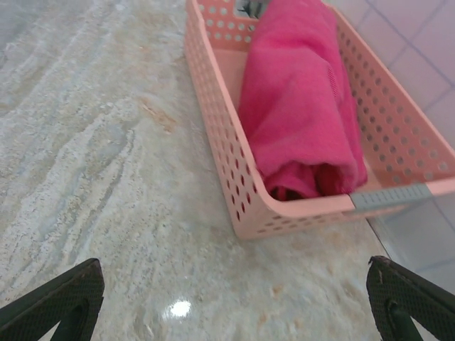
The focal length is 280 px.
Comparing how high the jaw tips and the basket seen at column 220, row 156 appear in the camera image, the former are lower.
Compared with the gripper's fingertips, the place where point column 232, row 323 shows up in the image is lower.
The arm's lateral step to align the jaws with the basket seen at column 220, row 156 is 1.1 cm to the left.
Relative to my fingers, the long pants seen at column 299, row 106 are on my right.
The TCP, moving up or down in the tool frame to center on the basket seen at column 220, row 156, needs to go 2.3 cm down.
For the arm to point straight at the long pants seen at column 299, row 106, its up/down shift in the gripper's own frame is 3.0 cm up.
